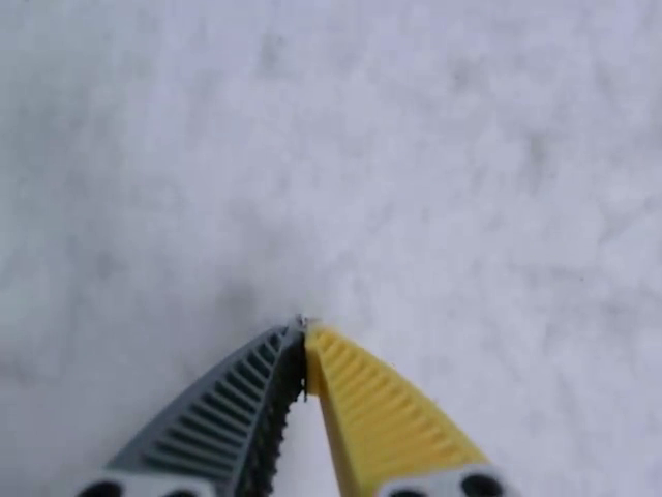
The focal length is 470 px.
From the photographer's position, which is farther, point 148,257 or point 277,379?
point 148,257

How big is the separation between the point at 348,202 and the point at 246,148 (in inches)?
1.49

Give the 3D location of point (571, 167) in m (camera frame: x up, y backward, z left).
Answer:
(0.026, -0.146, -0.075)

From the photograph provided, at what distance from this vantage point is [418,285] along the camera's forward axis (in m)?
0.143

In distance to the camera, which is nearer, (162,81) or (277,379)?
(277,379)

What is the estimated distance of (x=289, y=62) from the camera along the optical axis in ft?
0.513

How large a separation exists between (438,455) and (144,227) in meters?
0.113

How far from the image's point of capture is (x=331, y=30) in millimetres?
157

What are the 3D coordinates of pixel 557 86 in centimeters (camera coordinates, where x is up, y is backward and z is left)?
(5.2, -15.0, -7.2)

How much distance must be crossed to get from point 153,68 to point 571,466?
179 mm

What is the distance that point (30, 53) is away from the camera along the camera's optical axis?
162mm

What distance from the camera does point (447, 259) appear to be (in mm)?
143

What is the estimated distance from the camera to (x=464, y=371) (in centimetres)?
13.8

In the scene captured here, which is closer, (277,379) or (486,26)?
(277,379)

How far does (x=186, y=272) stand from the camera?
14.7 centimetres

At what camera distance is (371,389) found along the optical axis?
0.100 metres

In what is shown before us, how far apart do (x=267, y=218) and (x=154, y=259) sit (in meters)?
0.038

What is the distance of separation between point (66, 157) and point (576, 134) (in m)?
0.165

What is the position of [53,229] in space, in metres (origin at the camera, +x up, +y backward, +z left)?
(0.007, -0.152, 0.090)

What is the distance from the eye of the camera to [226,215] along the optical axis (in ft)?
0.490

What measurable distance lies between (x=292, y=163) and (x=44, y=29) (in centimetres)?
10.1
